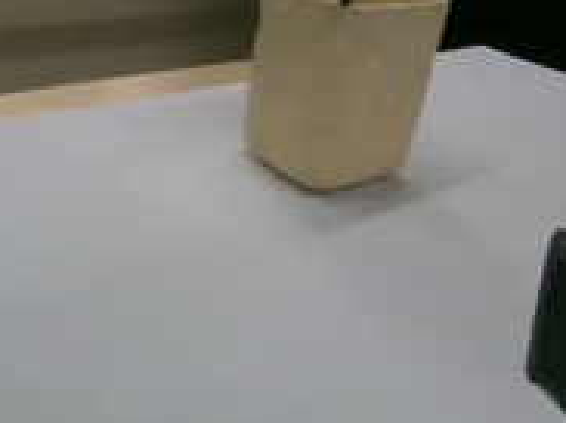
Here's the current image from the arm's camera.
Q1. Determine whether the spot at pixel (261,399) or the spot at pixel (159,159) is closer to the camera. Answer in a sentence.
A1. The spot at pixel (261,399) is closer.

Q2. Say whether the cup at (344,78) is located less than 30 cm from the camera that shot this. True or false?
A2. false

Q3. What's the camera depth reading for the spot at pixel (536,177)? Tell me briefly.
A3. 46.5 cm from the camera.

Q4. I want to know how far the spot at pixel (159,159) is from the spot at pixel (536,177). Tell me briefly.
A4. Somewhere around 24.1 cm.

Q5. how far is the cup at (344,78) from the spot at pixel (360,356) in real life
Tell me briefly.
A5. Roughly 15.0 cm in a straight line.

